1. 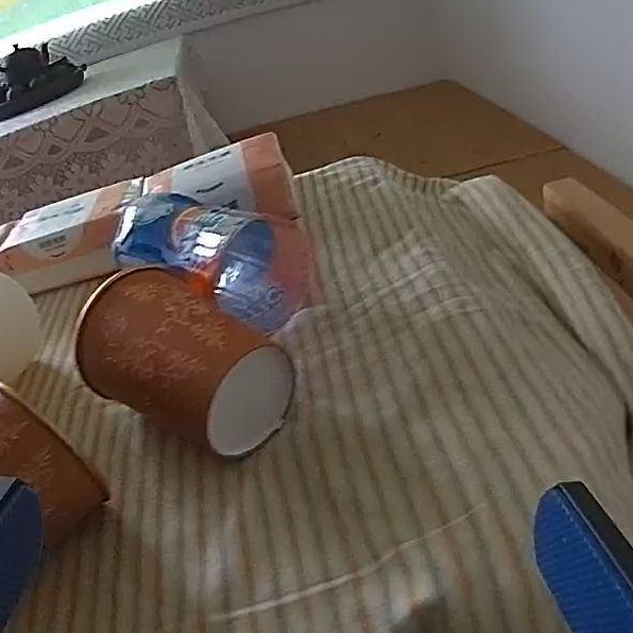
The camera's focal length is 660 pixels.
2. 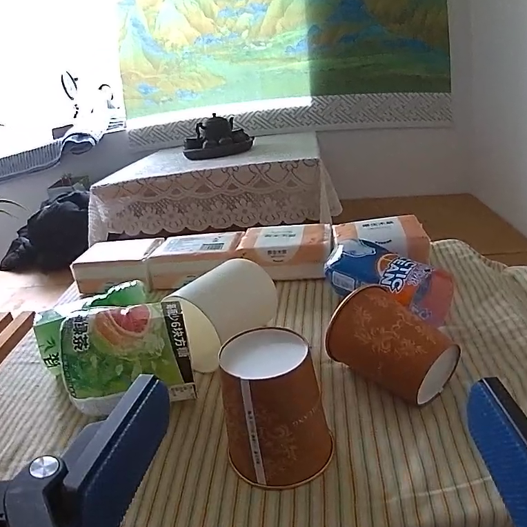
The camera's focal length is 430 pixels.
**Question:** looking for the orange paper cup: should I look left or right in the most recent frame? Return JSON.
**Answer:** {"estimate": "right"}

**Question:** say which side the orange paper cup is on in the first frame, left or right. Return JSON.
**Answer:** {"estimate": "left"}

